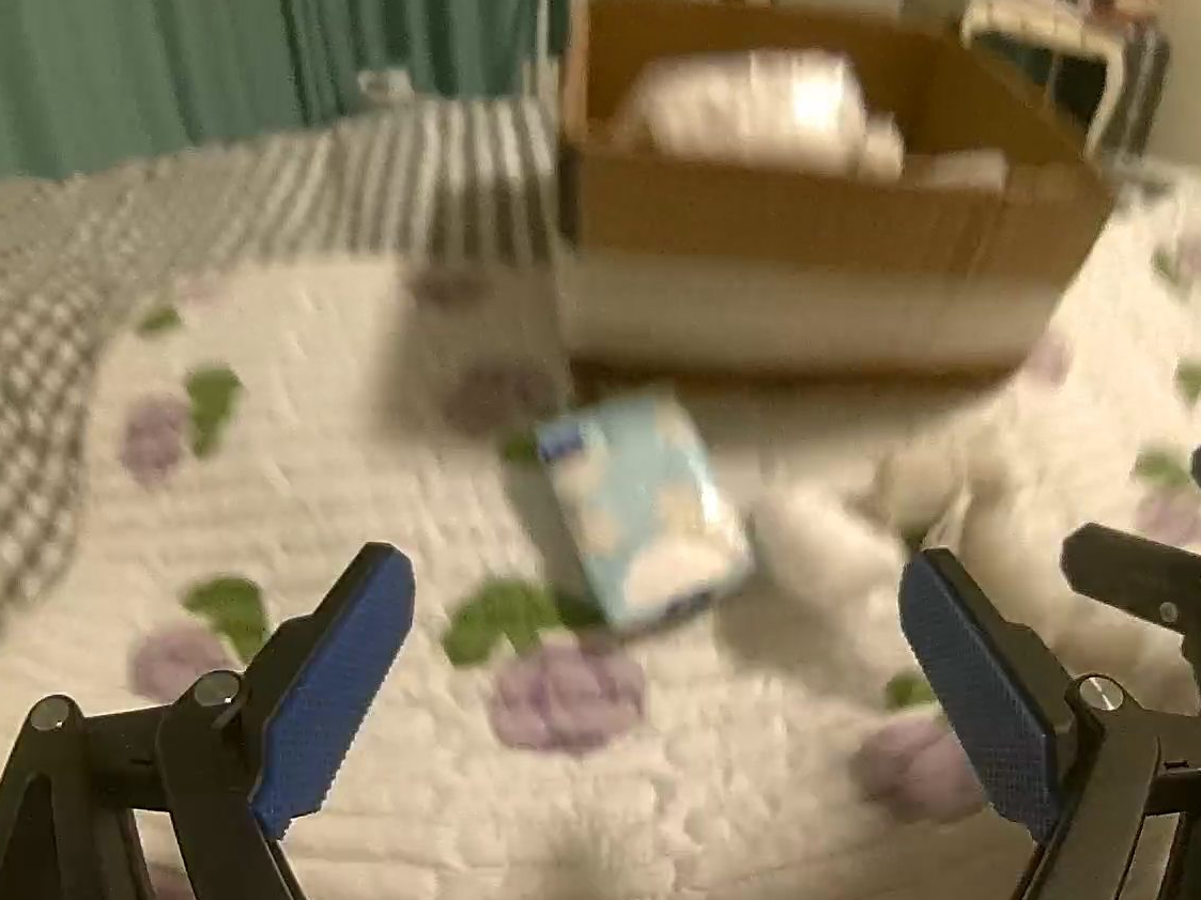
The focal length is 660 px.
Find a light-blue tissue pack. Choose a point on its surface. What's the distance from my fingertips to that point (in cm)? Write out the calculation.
Where the fingertips would meet: pixel (649, 542), depth ≈ 13.1 cm
Light-blue tissue pack: pixel (659, 536), depth ≈ 21.0 cm
Ahead = object depth - fingertip depth = 21.0 - 13.1 = 7.9 cm
Right of the fingertips ≈ 0.3 cm
Down from the fingertips ≈ 1.9 cm
Straight-line distance = sqrt(ahead^2 + right^2 + down^2) = sqrt(7.9^2 + 0.3^2 + 1.9^2) = 8.1 cm
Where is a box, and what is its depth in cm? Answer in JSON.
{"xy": [730, 270], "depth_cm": 20.9}
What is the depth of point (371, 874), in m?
0.141
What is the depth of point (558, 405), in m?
0.268
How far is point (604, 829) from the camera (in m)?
0.159
